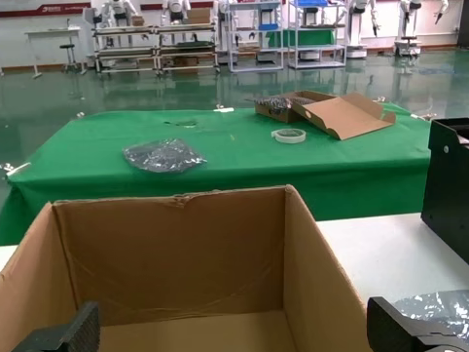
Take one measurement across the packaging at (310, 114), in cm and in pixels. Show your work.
Physical size ≈ 43.3 cm
Opposite edges: (258, 112), (395, 118)
Size in the image = √((395 - 258)² + (118 - 112)²) = 137 px
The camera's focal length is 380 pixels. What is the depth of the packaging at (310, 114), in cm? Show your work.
Distance from the camera = focal length · physical size / size in the image = 380 · 43.3 / 137 = 120.1 cm
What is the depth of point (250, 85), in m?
5.600
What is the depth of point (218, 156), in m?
0.956
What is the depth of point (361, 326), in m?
0.228
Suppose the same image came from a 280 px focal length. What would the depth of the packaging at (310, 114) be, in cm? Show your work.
Distance from the camera = focal length · physical size / size in the image = 280 · 43.3 / 137 = 88.5 cm
